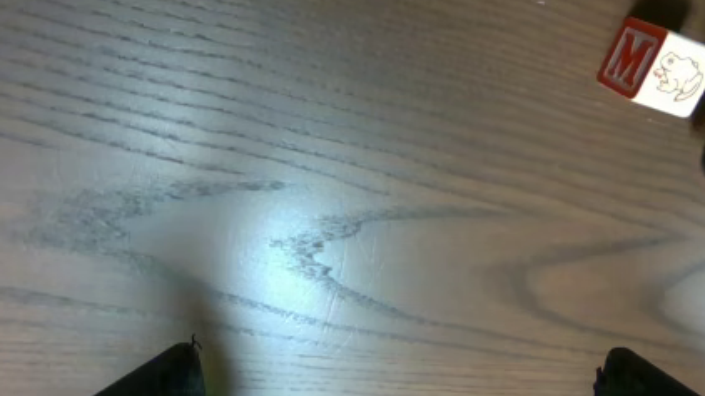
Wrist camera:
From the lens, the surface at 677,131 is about 25 centimetres away.
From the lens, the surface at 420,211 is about 25 centimetres away.
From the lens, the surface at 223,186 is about 23 centimetres away.
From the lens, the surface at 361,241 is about 26 centimetres away.
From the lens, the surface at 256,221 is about 24 centimetres away.
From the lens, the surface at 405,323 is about 29 centimetres away.
